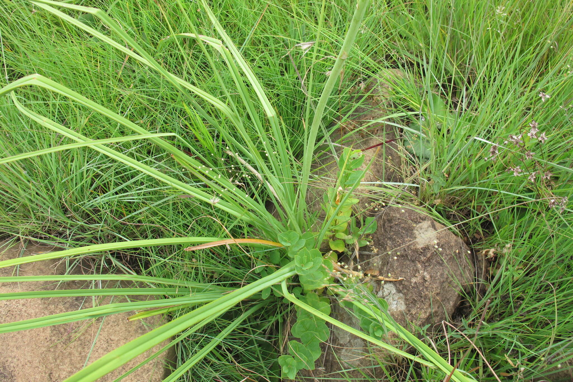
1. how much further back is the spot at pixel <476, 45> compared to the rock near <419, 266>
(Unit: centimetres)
16.2 centimetres
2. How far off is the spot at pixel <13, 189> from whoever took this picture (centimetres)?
83.0 centimetres
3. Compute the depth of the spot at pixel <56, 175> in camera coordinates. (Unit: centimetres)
81.7 centimetres
